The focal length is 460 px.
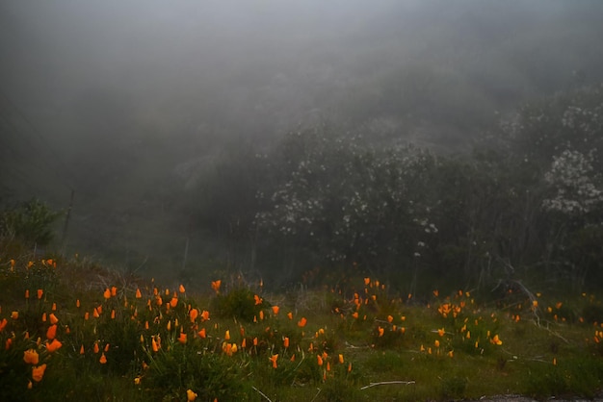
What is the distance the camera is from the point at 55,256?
7.39 m

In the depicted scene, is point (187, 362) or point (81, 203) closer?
point (187, 362)

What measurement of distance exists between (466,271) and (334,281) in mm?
6582

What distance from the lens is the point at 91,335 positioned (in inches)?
159

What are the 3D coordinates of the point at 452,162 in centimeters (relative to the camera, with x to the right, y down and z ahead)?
(842, -218, 2562)

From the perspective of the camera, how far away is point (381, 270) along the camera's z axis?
83.9 ft

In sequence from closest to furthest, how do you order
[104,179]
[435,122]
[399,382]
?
1. [399,382]
2. [435,122]
3. [104,179]

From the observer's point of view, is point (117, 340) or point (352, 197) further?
point (352, 197)

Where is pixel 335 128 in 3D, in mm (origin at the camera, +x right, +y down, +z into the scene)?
(2544, -5411, 34156)

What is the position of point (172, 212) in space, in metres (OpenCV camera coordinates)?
(-11.49, 0.99, 41.00)

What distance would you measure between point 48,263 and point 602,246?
21643mm

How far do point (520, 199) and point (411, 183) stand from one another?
5.59 meters

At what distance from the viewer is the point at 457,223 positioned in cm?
2459

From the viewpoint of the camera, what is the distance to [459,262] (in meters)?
23.3

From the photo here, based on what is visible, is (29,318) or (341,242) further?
(341,242)

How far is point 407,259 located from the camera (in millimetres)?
25312

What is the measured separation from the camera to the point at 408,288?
2317 centimetres

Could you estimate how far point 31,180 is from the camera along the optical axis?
46938 mm

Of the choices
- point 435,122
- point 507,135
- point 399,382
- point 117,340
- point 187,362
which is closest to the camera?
point 187,362

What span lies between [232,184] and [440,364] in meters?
30.3

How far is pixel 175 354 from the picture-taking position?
3.34 meters

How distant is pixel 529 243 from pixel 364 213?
852 centimetres

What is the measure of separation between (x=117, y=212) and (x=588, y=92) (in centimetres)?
3856
